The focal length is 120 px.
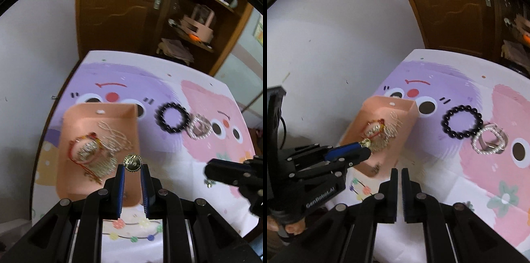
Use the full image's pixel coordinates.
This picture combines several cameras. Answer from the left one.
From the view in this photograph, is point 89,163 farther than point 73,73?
No

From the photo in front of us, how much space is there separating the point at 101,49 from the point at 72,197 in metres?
1.516

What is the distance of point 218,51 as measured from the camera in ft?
1.897

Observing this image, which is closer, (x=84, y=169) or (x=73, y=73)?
(x=84, y=169)

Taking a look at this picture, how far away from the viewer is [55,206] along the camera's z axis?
0.059m

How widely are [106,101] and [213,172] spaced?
9.94 inches

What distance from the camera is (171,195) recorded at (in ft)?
0.243

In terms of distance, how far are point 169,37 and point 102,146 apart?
54.89 inches

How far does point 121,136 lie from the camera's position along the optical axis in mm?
238

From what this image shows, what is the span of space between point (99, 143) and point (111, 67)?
0.254 metres

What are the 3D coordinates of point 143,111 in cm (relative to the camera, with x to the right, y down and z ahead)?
(2.8, -4.7, 28.4)

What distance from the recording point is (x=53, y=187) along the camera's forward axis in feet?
0.572

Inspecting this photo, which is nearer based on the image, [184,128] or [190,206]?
[190,206]

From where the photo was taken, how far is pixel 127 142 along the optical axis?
0.232m

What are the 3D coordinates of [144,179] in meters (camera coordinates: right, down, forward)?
(0.011, 0.038, 0.095)

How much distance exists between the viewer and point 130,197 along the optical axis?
182 millimetres

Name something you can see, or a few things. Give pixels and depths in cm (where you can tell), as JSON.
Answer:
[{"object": "pink tray", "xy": [66, 141], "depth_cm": 20.1}, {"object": "red cord bracelet", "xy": [84, 150]}, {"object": "wooden cabinet", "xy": [131, 26]}, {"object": "small round gold brooch", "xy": [132, 162], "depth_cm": 12.4}]

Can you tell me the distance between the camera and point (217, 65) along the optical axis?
647 millimetres
